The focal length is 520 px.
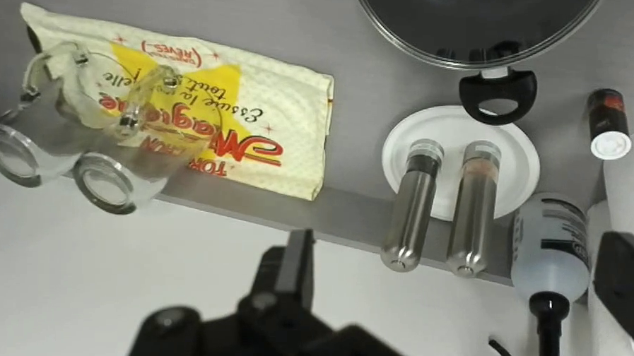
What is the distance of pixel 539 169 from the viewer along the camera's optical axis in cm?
73.2

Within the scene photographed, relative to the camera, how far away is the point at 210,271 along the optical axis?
2.759 ft

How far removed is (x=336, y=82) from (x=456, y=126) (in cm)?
18.4

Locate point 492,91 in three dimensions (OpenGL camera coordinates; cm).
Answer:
(19.4, 9.6, -56.2)

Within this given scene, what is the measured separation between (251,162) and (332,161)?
0.147m

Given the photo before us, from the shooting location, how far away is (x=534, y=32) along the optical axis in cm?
52.7

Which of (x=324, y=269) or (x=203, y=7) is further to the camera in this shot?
(x=324, y=269)

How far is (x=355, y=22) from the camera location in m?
0.680

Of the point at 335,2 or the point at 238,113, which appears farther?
the point at 238,113

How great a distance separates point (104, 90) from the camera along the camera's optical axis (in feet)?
2.994

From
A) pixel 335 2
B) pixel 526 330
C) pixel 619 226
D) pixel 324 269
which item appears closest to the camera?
pixel 619 226

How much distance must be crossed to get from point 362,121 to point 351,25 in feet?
0.504

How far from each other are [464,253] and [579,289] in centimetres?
17.5

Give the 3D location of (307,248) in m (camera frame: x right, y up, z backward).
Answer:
(-0.003, -0.019, -0.143)

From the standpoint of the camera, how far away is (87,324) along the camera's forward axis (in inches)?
31.12

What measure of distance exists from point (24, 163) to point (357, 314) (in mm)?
516

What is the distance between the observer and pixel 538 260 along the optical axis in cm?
68.5

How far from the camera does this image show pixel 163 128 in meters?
0.926

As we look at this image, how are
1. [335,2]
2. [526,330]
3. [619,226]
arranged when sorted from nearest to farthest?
[619,226] < [335,2] < [526,330]

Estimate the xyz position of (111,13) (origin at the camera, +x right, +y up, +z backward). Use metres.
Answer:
(-0.307, 0.247, -0.812)

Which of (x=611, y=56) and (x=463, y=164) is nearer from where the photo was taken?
(x=611, y=56)

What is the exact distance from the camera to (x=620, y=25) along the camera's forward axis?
569mm

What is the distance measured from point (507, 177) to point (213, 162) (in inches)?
19.67
